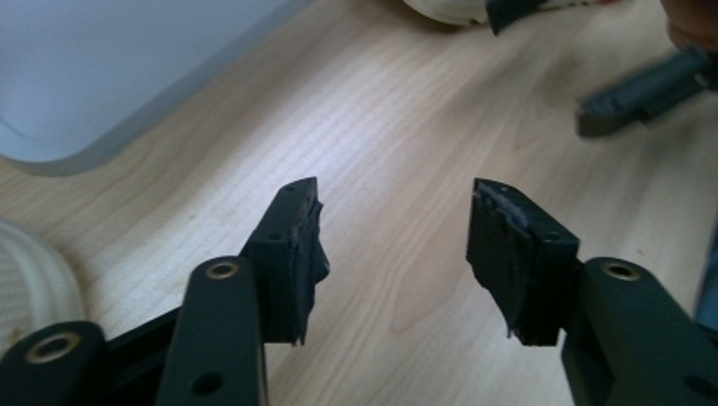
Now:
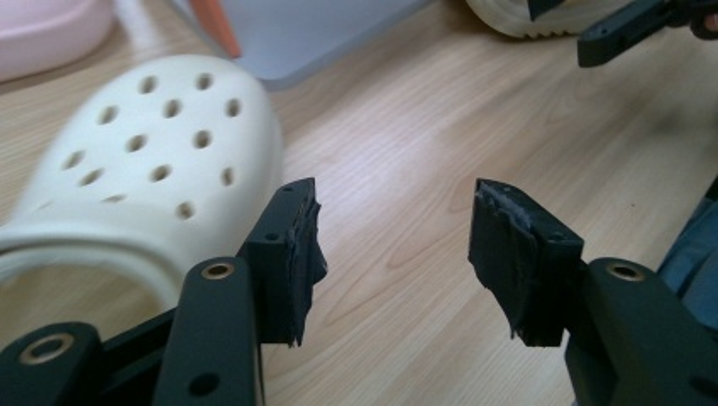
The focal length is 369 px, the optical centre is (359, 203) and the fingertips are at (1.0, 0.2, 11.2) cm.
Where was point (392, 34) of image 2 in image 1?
[277, 43]
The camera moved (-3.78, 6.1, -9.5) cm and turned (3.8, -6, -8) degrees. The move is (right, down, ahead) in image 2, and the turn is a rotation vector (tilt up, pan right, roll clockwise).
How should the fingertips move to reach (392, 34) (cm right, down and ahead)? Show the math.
Match in image 1: (277, 43)
Lens distortion: small
With the camera's turn undone = (277, 43) rotated by (-3.8, 6, 8) degrees = (339, 67)
Parallax in x = 339 - 392 = -53 px
Pixels from centre = 339 - 359 = -20 px
Depth = (focal length * move right - pixels from centre * move ahead) / parallax = (369 * (-3.78) - (-20) * (-9.5)) / (-53) = (-1394.82 - 190) / (-53) = -1584.82 / (-53) = 29.9 cm
Right of the camera = (x - centre x) * depth / focal length = (392 - 359) * 29.9 / 369 = 2.7 cm
Down from the camera = (y - centre y) * depth / focal length = (34 - 203) * 29.9 / 369 = -13.7 cm
From the fingertips = (right, down, depth) - fingertips = (2.7, -13.7, 29.9) - (1.0, 0.2, 11.2) = (1.7, -13.9, 18.7) cm
Would closing now pinch that exact spot? no
